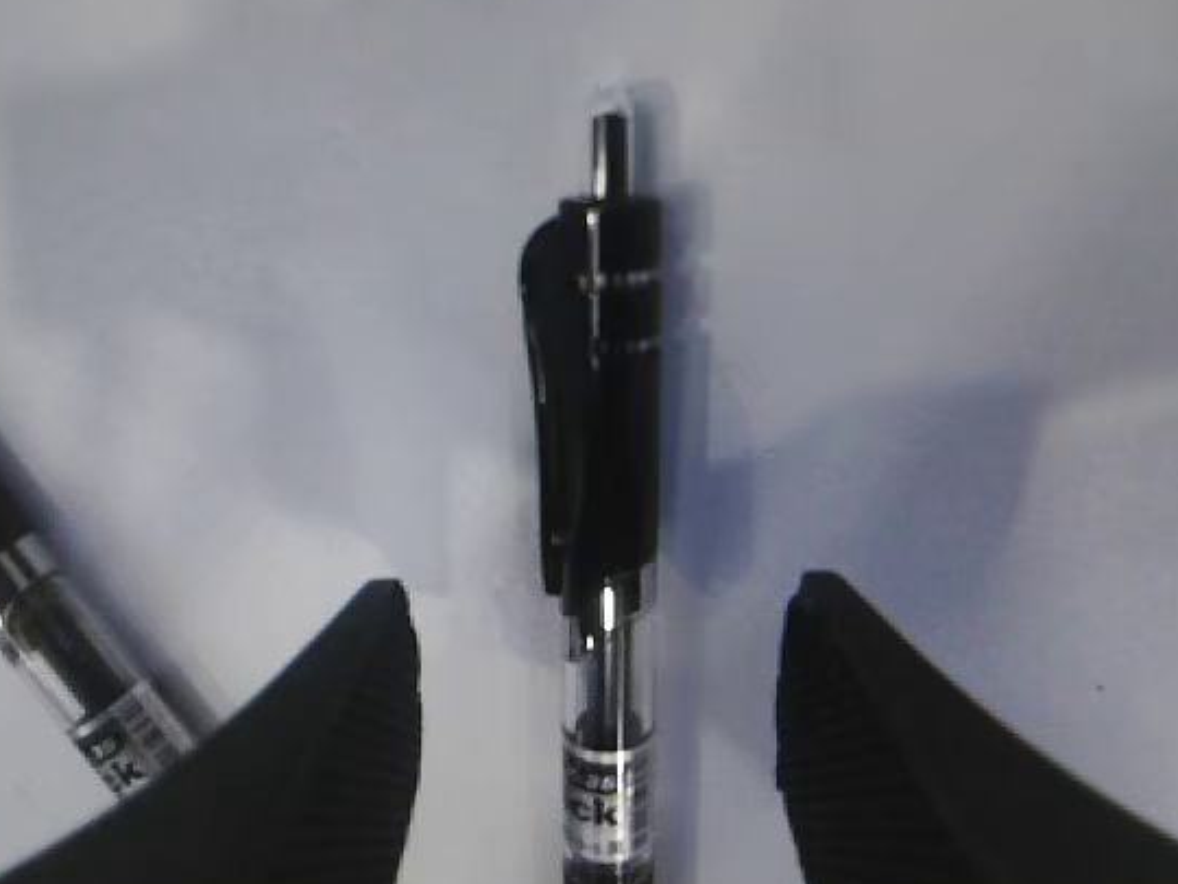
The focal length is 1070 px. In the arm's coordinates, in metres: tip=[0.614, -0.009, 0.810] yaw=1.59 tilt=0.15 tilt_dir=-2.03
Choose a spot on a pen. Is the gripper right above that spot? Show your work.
Pen: pixel (605, 553)
Spot straight below the gripper: (599, 587)
Offset right in the image ≈ 0.000 m
Offset up in the image ≈ 0.004 m
Image right, in the arm's axes = (cos(yaw), sin(yaw)) = (cos(1.59), sin(1.59)) = (-0.019, 1.000)
Image up, in the arm's axes = (-sin(yaw), cos(yaw)) = (-1.000, -0.019)
Move = offset right · image right + offset up · image up = 0.000 · (-0.019, 1.000) + 0.004 · (-1.000, -0.019) = (-0.004, 0.000) m
Target = tip + move = (0.614, -0.009) + (-0.004, 0.000) = (0.610, -0.009) m
Distance to move = √((-0.004)² + 0.000²) = 0.004 m
Lined up (within 0.02 m)? 0.004 < 0.02, so yes
